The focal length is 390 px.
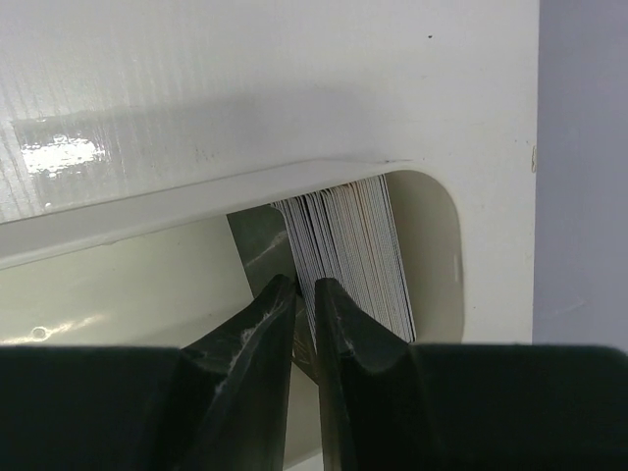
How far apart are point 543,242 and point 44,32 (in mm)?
337

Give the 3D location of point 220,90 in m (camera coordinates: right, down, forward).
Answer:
(-0.042, -0.066, 0.177)

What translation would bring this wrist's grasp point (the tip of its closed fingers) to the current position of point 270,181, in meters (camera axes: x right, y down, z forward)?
(-0.015, -0.040, 0.011)

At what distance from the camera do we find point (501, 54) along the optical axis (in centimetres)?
24.4

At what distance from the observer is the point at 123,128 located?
164mm

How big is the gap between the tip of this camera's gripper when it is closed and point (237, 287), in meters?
0.062

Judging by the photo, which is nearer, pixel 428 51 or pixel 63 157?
pixel 63 157

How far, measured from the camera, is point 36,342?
165 mm

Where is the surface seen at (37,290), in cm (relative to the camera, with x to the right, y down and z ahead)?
(-11.6, 2.5, 16.2)

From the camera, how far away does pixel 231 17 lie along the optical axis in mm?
174

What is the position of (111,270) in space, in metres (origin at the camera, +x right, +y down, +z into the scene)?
(-0.090, 0.017, 0.172)

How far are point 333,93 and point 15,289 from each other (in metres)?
0.171

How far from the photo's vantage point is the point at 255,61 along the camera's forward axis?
18.2 cm

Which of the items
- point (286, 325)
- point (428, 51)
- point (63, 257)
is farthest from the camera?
point (428, 51)

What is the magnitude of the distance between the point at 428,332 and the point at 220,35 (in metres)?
0.160

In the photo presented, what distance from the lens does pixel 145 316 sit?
7.18 inches

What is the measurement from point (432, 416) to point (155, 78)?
17.6cm

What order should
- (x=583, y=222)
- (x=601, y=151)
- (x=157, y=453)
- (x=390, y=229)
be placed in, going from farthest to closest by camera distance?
1. (x=583, y=222)
2. (x=601, y=151)
3. (x=390, y=229)
4. (x=157, y=453)

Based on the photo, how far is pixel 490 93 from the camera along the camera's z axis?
0.807 ft

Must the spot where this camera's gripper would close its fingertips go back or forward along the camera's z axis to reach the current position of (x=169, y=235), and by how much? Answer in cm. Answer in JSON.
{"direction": "forward", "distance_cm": 3.0}

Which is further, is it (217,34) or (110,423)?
(217,34)

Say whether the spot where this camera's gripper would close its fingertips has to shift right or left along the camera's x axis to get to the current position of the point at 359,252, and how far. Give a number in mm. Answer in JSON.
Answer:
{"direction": "right", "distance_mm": 20}

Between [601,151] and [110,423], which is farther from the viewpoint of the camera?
[601,151]

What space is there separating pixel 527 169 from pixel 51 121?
28.7cm

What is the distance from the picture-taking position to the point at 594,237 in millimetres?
276

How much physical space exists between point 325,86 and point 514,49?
0.463ft

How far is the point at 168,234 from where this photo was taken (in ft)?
0.587
